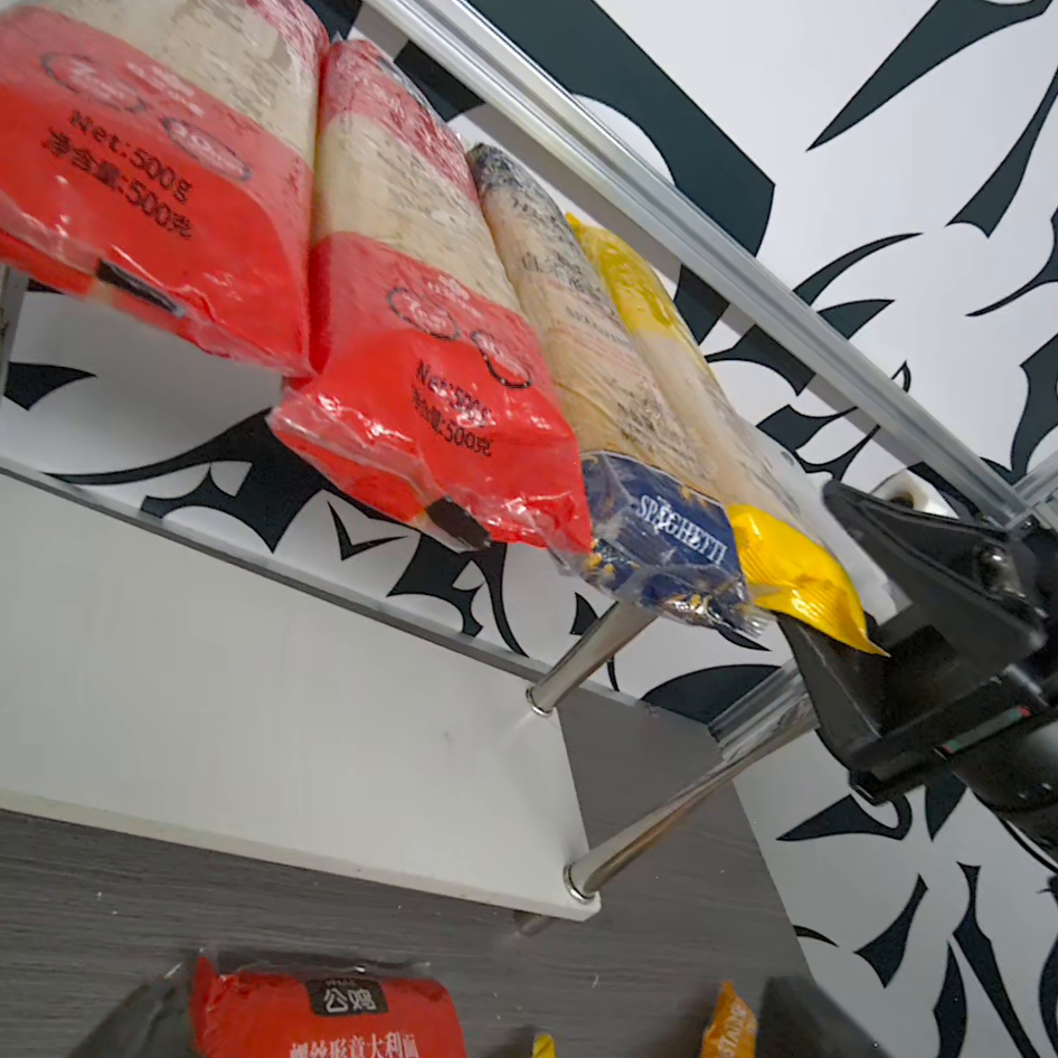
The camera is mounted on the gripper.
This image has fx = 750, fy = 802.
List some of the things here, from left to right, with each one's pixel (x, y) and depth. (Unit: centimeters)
1. red pasta bag: [428, 396]; 17.6 cm
2. blue spaghetti bag: [661, 544]; 21.1 cm

